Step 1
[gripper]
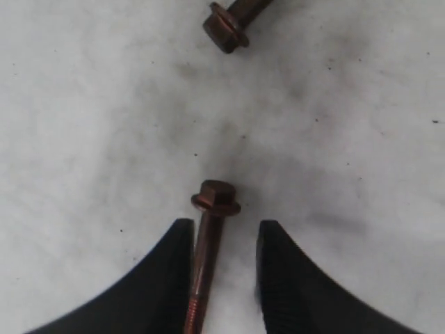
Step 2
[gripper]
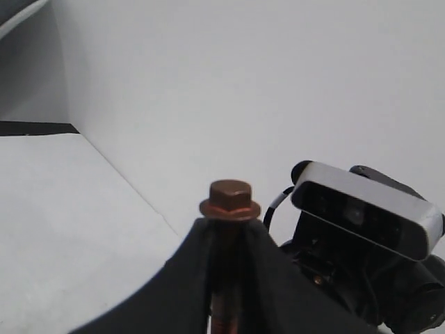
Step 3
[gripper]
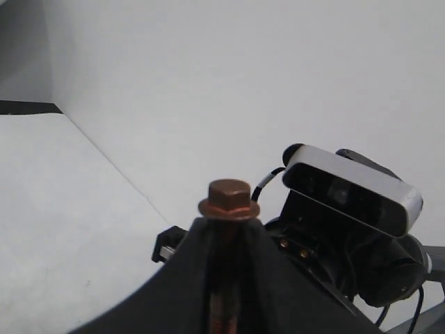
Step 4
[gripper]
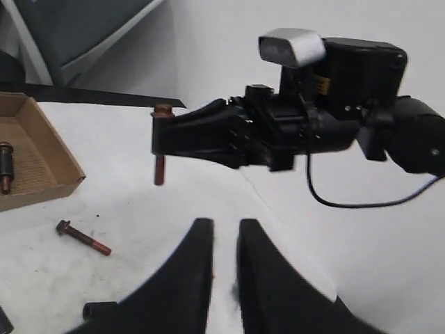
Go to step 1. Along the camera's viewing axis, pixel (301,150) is 13.7 cm out.
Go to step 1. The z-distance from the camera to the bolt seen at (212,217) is 13.6 cm.
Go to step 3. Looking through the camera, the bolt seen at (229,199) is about 10.4 cm away.
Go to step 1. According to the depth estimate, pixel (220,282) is 14.7 cm from the camera.
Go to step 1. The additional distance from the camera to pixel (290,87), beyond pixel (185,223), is 2.6 cm.
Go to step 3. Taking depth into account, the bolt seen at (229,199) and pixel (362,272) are 22.0 cm apart.
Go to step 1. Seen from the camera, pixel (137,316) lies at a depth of 6.3 cm.
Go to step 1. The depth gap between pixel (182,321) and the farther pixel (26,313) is 6.5 cm.
